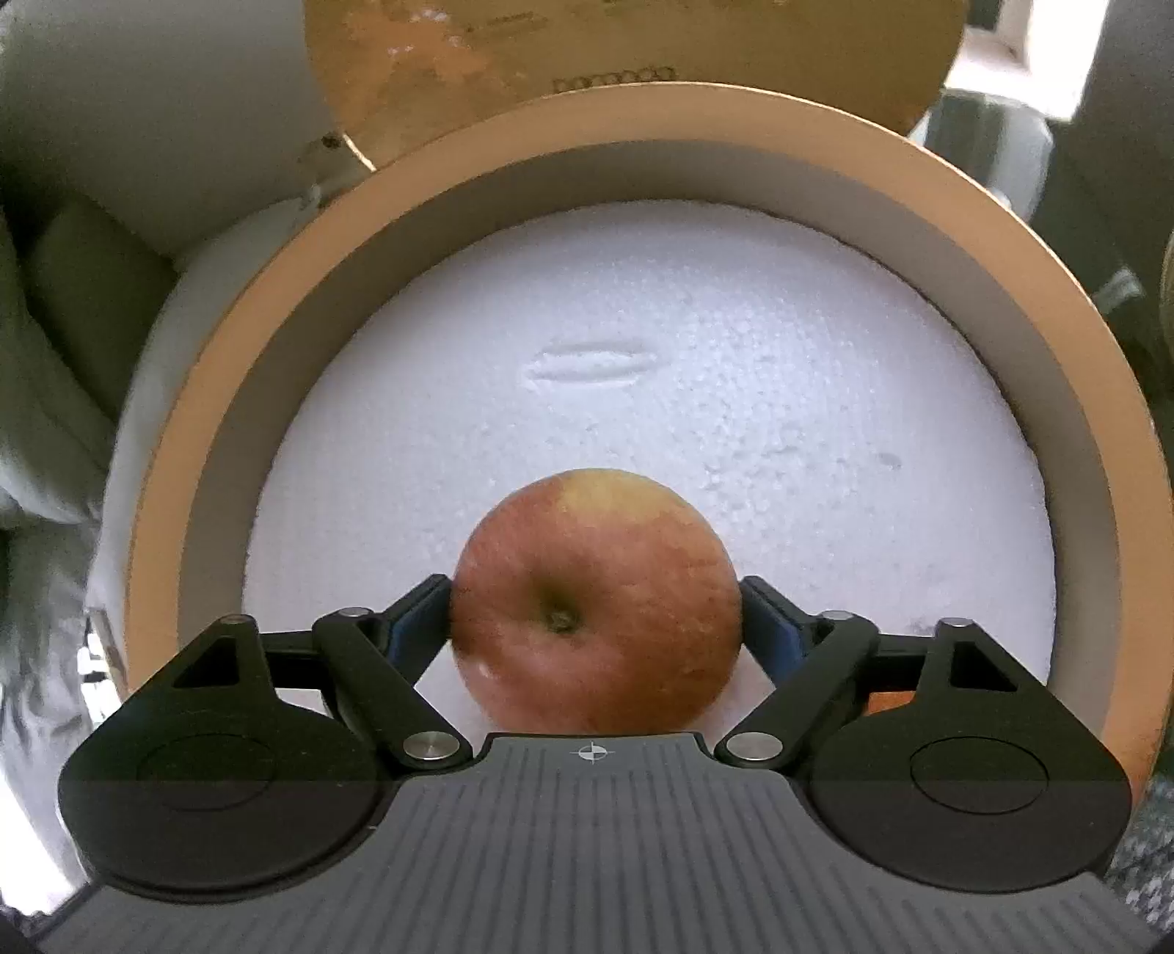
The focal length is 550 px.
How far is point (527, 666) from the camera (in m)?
0.108
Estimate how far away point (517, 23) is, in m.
0.192
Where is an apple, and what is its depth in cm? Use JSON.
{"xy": [595, 606], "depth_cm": 10.7}
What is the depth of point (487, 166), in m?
0.212
